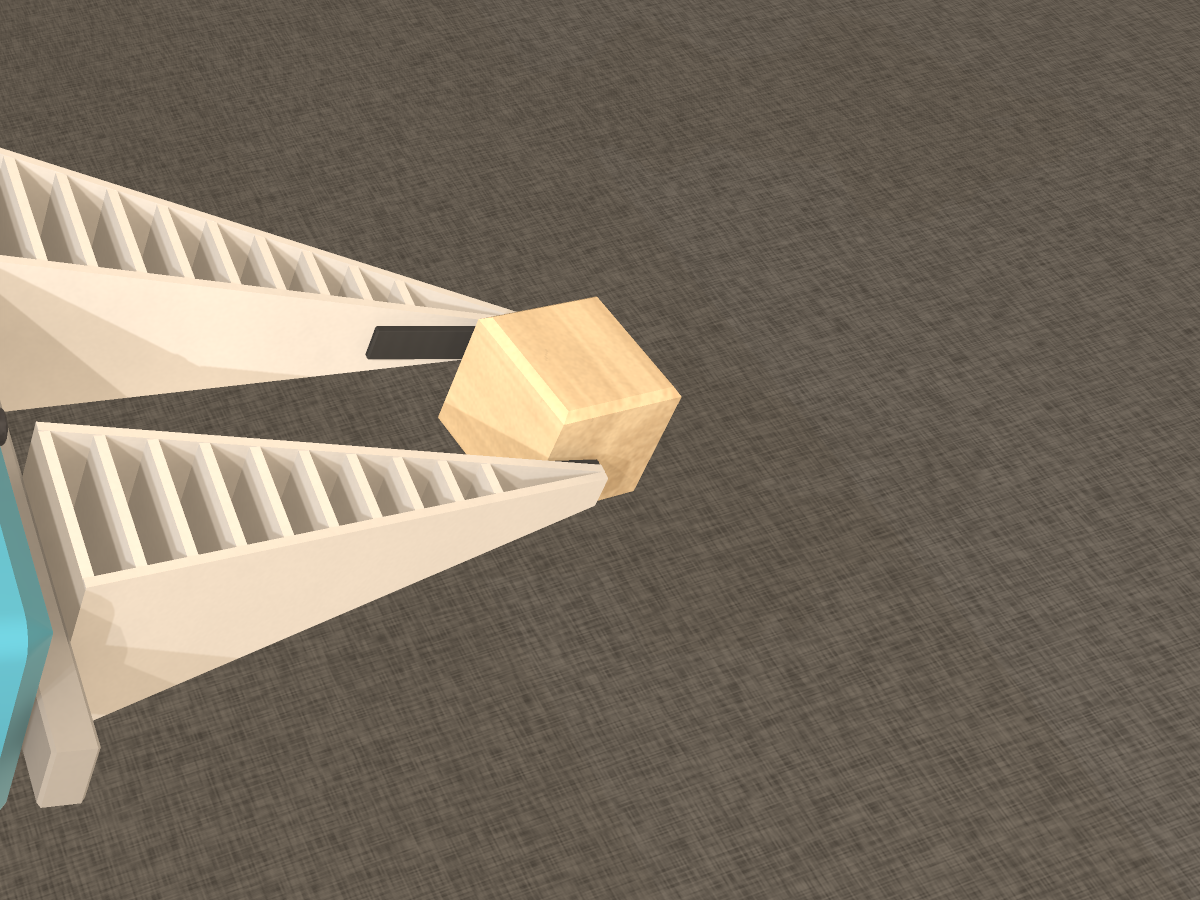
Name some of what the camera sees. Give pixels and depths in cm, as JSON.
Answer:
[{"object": "block", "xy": [560, 392], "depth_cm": 32.5}]

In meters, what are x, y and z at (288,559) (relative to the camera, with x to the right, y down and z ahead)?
(-0.042, 0.015, 0.286)

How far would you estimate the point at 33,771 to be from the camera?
261mm

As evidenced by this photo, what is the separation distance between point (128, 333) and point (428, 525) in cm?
5.5

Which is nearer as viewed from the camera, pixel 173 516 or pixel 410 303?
pixel 173 516

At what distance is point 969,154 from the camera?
172.6 cm

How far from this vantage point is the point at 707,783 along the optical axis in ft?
4.033

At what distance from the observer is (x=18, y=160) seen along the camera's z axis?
1.039 ft

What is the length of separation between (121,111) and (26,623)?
1615mm

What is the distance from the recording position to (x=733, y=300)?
1.581 m

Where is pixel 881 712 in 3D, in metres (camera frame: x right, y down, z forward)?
(0.167, 0.156, 1.269)

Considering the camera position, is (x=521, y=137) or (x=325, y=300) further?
(x=521, y=137)

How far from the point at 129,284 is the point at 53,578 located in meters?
0.055

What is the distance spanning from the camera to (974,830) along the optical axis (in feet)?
3.938

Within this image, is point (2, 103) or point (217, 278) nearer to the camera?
point (217, 278)

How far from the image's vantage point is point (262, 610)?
0.291 m

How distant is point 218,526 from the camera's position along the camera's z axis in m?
0.284

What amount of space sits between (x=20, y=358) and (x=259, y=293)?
0.118 feet
